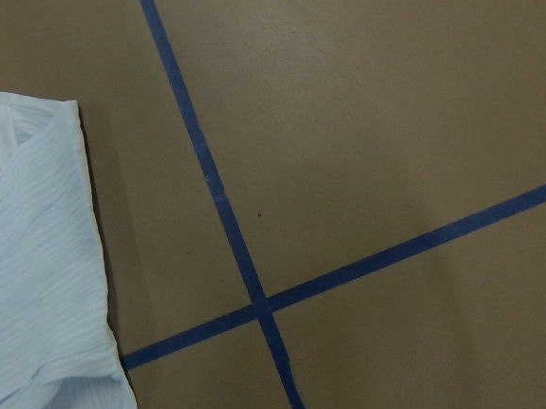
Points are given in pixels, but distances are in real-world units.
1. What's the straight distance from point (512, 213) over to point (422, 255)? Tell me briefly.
Around 2.4 inches.
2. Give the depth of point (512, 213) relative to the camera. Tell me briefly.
Its depth is about 10.8 inches.
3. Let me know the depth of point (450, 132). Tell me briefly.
11.3 inches, roughly.
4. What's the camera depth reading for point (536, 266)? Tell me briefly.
10.6 inches or so.
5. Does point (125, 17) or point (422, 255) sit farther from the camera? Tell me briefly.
Farther: point (125, 17)
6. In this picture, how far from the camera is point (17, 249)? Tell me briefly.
Roughly 12.0 inches.
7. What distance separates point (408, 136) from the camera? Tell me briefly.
11.4 inches.
